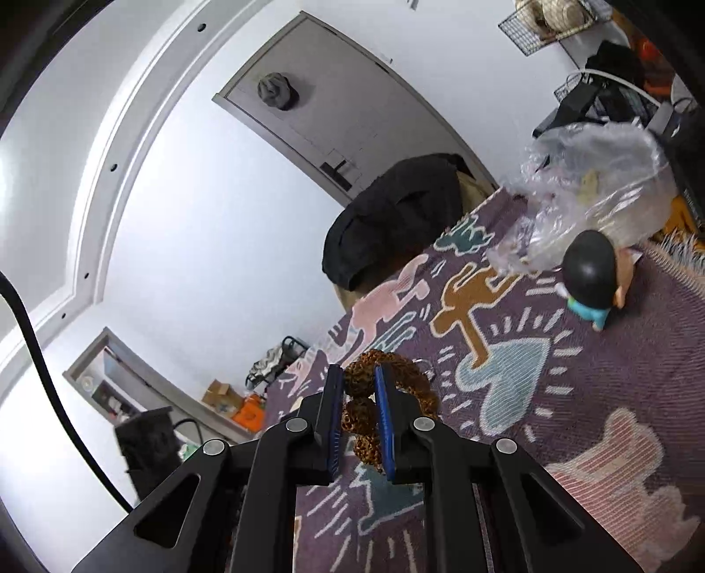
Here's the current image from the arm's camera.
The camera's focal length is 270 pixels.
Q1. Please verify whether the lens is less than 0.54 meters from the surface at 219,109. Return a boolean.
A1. False

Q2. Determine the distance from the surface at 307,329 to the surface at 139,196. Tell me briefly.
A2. Straight line: 1.84 meters.

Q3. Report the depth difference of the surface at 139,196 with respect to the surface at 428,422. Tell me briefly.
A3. The surface at 139,196 is 1.47 meters farther back.

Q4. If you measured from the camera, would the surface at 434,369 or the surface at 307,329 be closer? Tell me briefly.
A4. The surface at 434,369.

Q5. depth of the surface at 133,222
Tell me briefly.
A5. Depth: 1.65 meters.

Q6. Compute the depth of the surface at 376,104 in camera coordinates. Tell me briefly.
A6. Roughly 1.35 meters from the viewpoint.

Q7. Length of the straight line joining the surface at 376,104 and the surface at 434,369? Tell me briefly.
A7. Close to 1.66 meters.

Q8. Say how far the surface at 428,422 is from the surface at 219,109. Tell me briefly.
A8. Somewhere around 2.06 meters.

